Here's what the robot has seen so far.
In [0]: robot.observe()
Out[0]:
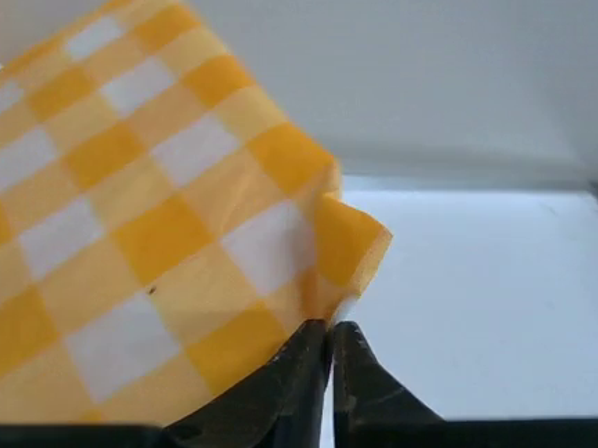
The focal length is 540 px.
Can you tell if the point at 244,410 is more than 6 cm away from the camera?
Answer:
yep
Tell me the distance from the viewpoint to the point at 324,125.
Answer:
approx. 45.6 cm
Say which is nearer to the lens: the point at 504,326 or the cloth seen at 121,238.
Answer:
the cloth seen at 121,238
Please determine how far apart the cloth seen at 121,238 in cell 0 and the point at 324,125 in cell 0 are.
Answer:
approx. 29.3 cm
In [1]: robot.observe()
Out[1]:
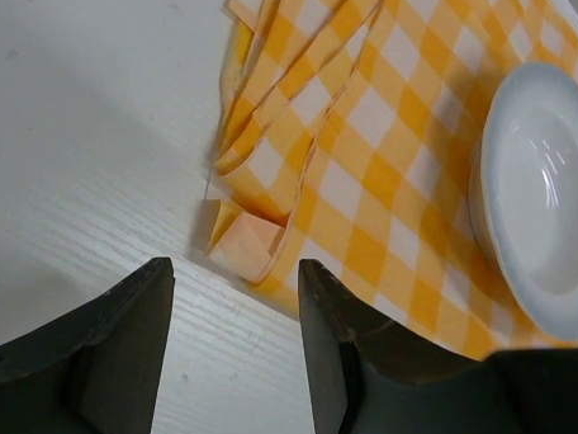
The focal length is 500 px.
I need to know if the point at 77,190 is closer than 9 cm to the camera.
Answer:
nope
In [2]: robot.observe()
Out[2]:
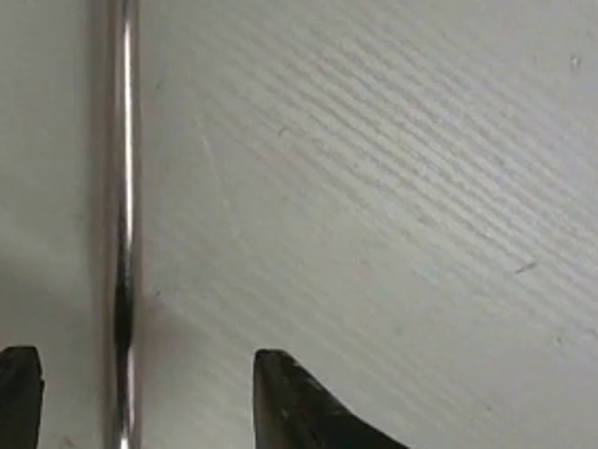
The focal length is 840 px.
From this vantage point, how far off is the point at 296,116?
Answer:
approx. 17.3 cm
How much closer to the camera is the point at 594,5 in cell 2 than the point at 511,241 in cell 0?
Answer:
36.8 cm
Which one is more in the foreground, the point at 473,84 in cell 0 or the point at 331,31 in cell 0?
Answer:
the point at 331,31 in cell 0
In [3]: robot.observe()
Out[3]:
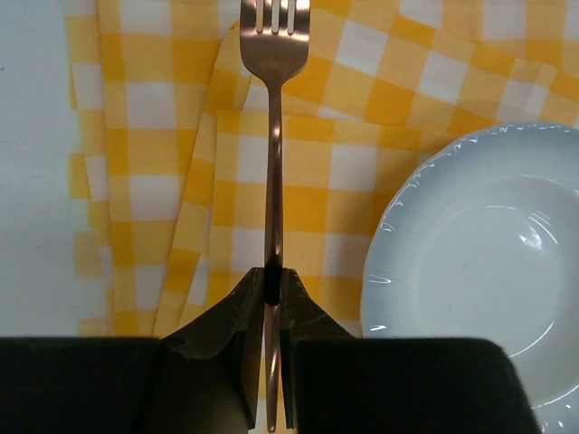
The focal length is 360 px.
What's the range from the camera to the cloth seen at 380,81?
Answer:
approx. 20.0 cm
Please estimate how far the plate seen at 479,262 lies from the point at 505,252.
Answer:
approx. 1.8 cm
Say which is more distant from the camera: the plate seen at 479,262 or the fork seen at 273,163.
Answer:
the plate
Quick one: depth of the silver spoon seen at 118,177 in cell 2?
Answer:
approx. 16.4 cm
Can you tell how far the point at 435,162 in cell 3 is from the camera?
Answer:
approx. 17.6 cm
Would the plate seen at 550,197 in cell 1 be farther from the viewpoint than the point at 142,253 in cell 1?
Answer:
yep
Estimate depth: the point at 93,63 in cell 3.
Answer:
approx. 19.0 cm
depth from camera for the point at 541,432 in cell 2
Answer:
approx. 19.6 cm
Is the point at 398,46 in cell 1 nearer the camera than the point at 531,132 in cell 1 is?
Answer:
yep
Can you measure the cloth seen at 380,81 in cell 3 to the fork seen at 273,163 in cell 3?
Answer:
approx. 10.1 cm
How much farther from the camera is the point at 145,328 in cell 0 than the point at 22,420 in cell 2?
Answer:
4.7 cm
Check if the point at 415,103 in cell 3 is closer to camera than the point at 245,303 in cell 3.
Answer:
nope
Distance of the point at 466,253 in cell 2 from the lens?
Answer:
approx. 18.6 cm
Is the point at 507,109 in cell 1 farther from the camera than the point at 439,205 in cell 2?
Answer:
yep
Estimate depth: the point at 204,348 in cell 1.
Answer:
approx. 21.1 cm
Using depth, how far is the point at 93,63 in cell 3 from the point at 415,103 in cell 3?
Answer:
approx. 18.1 cm
